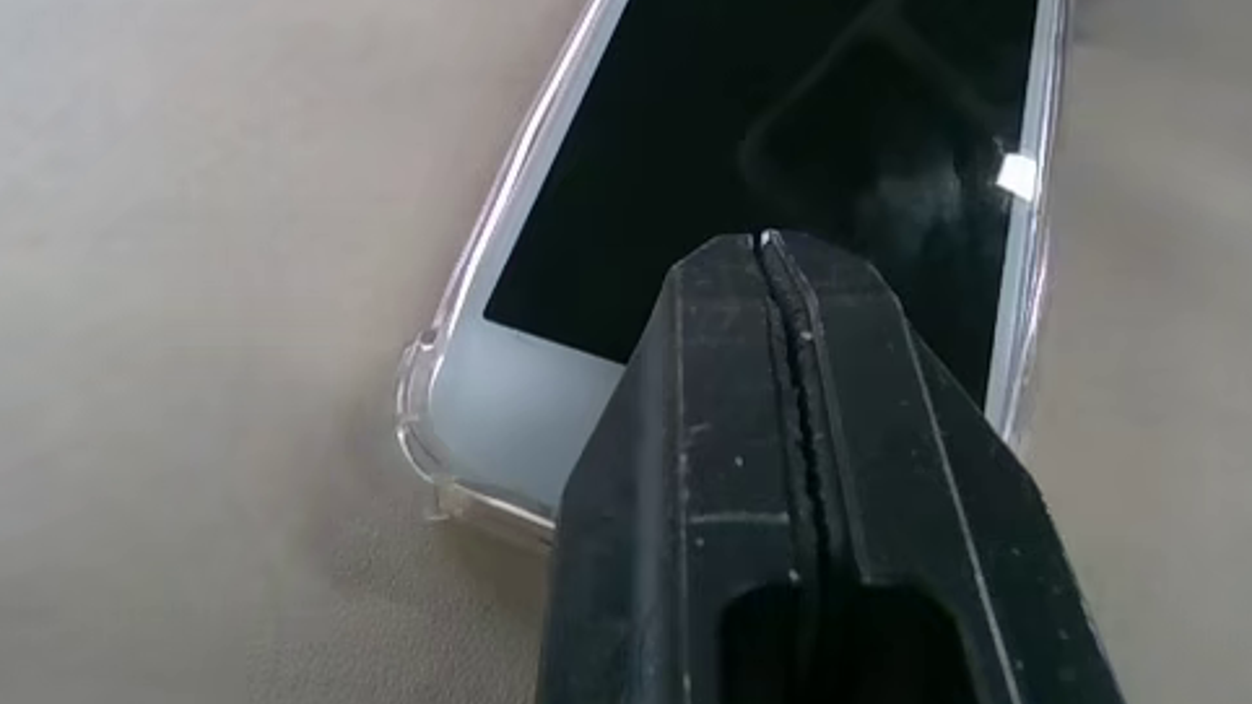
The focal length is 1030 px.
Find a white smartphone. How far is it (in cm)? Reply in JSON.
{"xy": [814, 42], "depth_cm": 13.0}
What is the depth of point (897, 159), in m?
0.121
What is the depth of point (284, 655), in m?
0.086
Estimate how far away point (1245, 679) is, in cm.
9.0
